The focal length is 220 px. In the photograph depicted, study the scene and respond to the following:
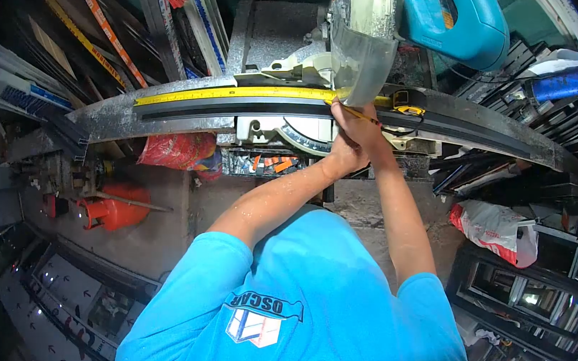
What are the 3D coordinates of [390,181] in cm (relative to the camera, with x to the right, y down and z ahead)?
(18.3, 0.1, 37.0)

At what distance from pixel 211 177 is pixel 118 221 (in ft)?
2.33

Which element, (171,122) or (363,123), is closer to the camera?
(363,123)

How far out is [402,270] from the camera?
34.3 centimetres

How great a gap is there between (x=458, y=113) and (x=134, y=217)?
1.68 meters

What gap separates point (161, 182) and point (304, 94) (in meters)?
1.23

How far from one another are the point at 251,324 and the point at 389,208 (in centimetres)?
30.5

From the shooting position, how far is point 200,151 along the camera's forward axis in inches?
39.34

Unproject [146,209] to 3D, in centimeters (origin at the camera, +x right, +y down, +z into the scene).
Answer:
(-93.9, 18.5, 121.8)

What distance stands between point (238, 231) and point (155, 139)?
733 millimetres

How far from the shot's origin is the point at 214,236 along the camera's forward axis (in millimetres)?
265

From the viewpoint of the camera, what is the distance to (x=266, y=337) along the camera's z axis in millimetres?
164

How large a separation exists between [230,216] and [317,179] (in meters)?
0.17

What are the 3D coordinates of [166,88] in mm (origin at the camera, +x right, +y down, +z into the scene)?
(-346, -264, 515)

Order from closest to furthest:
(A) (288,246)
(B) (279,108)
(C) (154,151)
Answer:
(A) (288,246), (B) (279,108), (C) (154,151)

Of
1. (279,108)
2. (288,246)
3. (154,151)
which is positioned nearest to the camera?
(288,246)

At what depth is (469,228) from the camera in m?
1.11

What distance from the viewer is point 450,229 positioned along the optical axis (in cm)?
131.2

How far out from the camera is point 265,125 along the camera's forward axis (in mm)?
516

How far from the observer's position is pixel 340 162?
43.3 centimetres

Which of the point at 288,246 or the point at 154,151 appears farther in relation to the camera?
the point at 154,151

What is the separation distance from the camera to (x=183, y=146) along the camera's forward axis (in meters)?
0.91
